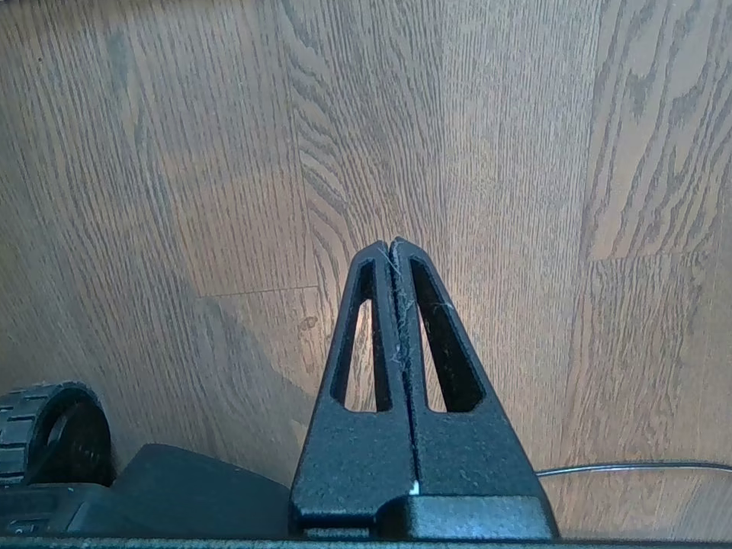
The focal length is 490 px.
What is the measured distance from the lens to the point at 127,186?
1.425 ft

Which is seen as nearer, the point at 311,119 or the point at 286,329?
the point at 311,119

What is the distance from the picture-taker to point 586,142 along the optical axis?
0.42 metres

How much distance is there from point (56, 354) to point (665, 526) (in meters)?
0.74

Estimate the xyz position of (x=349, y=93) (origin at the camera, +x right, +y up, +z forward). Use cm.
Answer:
(-1.4, 15.0, 40.6)

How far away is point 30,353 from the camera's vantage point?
1.648 ft

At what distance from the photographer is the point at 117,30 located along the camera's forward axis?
384mm

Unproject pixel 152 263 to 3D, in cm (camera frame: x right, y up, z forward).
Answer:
(-20.6, 1.0, 46.5)

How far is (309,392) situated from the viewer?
52.9cm

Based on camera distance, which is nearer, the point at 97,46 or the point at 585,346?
the point at 97,46

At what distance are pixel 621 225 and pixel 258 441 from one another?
0.44m

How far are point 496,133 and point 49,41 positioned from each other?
374 mm

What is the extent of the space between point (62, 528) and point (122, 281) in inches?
8.79

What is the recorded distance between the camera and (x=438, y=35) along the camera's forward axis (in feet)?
1.28

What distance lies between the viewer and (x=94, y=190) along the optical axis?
43.5 cm

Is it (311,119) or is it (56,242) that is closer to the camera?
(311,119)

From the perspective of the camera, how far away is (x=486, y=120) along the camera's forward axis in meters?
0.42

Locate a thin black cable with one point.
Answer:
(684,465)
